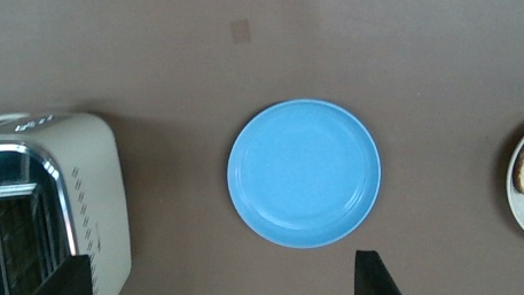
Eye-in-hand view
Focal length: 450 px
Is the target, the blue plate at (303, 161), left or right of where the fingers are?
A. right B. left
A.
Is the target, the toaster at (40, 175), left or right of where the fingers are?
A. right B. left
B.
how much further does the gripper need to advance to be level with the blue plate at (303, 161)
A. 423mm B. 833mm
A.
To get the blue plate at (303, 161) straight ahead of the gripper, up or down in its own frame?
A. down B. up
A.
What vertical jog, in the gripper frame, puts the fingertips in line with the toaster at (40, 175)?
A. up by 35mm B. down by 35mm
B.
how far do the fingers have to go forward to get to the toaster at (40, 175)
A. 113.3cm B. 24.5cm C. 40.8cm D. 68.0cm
B.
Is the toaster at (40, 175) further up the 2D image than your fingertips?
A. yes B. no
A.
